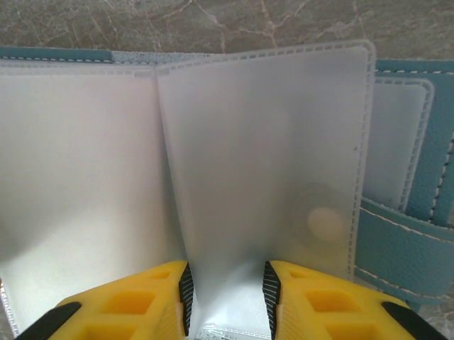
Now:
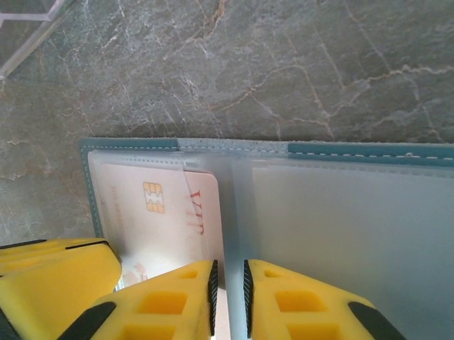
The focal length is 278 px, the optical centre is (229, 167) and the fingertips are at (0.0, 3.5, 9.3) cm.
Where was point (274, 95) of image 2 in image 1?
[220, 3]
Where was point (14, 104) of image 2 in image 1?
out of view
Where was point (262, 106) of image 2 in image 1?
[206, 15]
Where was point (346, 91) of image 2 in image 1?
[292, 0]
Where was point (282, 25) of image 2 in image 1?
out of view
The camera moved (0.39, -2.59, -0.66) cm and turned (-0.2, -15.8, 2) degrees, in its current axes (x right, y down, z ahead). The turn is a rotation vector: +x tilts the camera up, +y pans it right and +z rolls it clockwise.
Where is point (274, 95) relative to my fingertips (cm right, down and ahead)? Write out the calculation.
In image 1: (220, 3)
Lens distortion: small
With the camera's turn undone = (220, 3) rotated by (0.2, 15.8, -2) degrees = (292, -4)
Disparity in y = -4 - 95 = -99 px
Pixels from centre = -4 - 167 = -171 px
Depth = (focal length * move down - pixels from centre * move ahead) / disparity = (278 * (-2.59) - (-171) * (-0.66)) / (-99) = (-720.02 - 112.86) / (-99) = -832.88 / (-99) = 8.4 cm
Right of the camera = (x - centre x) * depth / focal length = (274 - 229) * 8.4 / 278 = 1.4 cm
Down from the camera = (y - centre y) * depth / focal length = (95 - 167) * 8.4 / 278 = -2.2 cm
From the fingertips = (right, down, depth) - fingertips = (1.4, -2.2, 8.4) - (0.0, 3.5, 9.3) = (1.4, -5.7, -0.9) cm
If I closed now, would that point be between the fingertips? no
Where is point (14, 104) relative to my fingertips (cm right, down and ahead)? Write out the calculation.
In image 1: out of view, so can't triangulate
Estimated depth ≈ 15.3 cm
Right of the camera ≈ -12.0 cm
Down from the camera ≈ -3.5 cm
From the fingertips = (right, down, depth) - fingertips = (-12.0, -3.5, 15.3) - (0.0, 3.5, 9.3) = (-12.0, -7.0, 6.0) cm
If I closed now, would that point be between the fingertips? no
